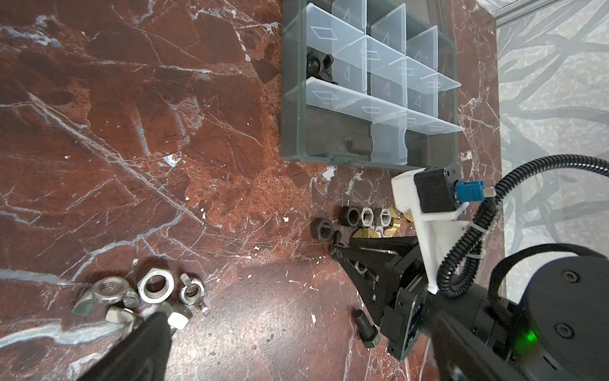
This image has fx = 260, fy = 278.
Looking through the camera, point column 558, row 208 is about 60.0cm away.
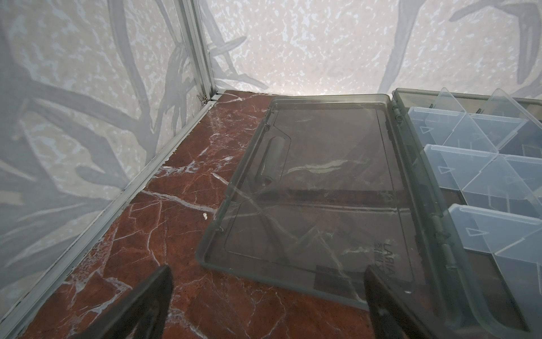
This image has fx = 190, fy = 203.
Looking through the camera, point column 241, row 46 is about 40.4cm away.
